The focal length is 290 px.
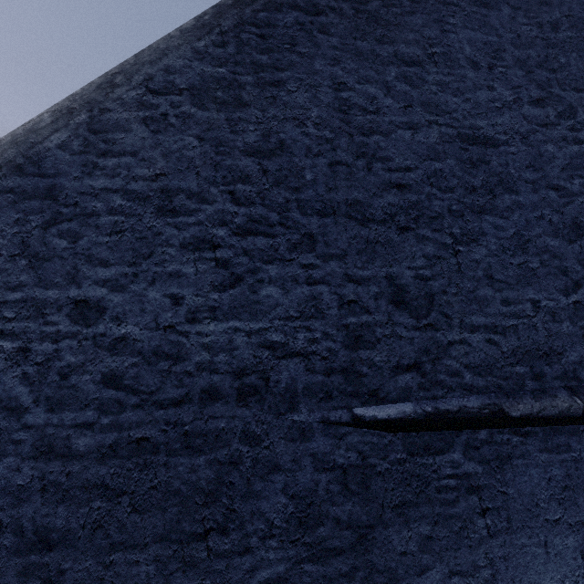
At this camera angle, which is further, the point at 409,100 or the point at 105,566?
the point at 409,100

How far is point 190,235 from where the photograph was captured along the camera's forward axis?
2.16m

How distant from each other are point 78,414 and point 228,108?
2491mm

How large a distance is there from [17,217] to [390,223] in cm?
273

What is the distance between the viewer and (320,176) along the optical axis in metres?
2.35

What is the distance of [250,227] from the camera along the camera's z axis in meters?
2.22

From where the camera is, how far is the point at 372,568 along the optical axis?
1.92 metres

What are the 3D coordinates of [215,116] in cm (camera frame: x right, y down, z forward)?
(-61, -141, 235)

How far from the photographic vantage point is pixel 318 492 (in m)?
1.96

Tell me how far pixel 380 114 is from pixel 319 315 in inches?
72.0

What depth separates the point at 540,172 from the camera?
2592 mm

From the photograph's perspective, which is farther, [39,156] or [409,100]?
[409,100]

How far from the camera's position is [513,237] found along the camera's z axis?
2443 mm

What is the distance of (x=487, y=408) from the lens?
2.09 m

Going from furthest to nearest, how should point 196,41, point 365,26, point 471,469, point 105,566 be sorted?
1. point 365,26
2. point 196,41
3. point 471,469
4. point 105,566

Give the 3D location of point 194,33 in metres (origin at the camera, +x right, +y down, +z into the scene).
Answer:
(-0.82, -2.18, 2.46)

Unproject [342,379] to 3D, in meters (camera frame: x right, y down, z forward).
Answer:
(0.37, 0.63, 2.11)

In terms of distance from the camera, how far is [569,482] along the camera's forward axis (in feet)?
7.10

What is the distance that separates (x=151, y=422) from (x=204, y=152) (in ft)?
6.56

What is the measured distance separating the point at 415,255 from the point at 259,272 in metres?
1.24

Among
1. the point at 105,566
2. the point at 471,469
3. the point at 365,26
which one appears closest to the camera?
the point at 105,566

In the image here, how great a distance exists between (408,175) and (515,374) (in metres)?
1.79

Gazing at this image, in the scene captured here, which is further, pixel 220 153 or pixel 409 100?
pixel 409 100
